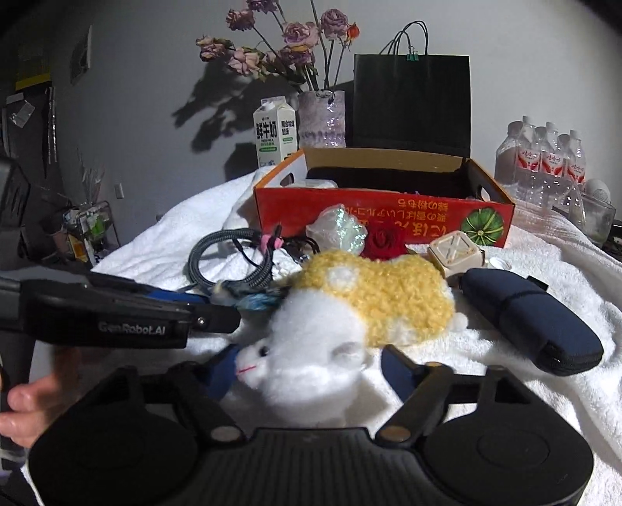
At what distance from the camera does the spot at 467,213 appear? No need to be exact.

295 millimeters

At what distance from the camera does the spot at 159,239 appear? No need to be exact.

392 millimeters

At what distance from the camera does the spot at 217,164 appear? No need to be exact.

914 millimeters

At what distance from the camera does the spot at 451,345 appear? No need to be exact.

173 millimeters

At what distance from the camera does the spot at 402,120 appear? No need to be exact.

507 millimeters

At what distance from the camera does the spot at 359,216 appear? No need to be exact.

334 millimeters

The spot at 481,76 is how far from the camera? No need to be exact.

443 millimeters

